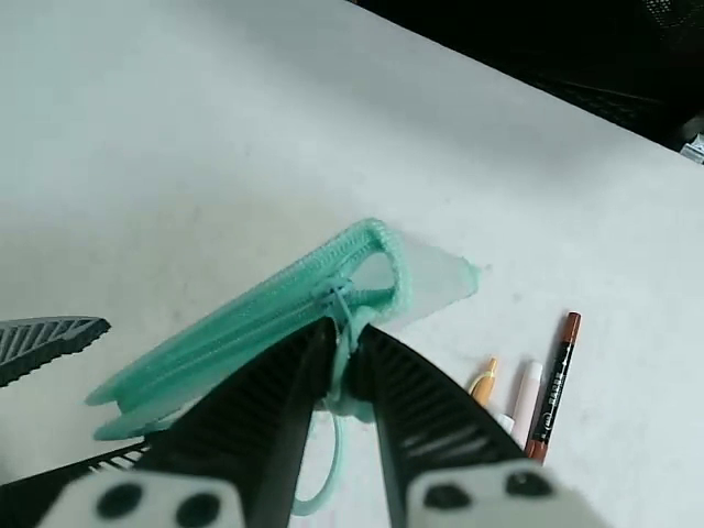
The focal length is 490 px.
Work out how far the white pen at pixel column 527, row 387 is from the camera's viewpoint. roughly 36.0 centimetres
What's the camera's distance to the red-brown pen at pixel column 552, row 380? roughly 36.3 centimetres
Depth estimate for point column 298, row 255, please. roughly 37.4 centimetres
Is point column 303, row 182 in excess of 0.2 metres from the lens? yes
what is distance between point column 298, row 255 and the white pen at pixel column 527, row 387 roughly 19.4 centimetres
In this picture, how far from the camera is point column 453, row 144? roughly 41.9 centimetres
